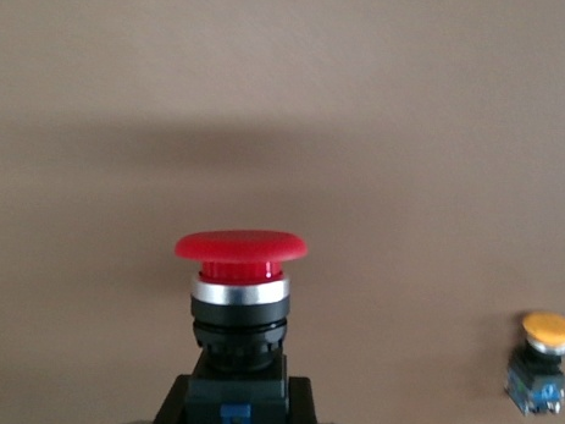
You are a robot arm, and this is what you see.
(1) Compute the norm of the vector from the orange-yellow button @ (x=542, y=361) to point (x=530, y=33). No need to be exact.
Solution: 250 mm.
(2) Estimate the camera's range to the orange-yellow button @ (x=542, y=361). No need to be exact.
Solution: 375 mm.
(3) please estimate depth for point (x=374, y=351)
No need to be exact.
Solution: 389 mm.
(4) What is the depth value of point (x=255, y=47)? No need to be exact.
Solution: 319 mm.
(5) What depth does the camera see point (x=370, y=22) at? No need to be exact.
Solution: 323 mm.
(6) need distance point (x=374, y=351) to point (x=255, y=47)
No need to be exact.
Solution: 254 mm.
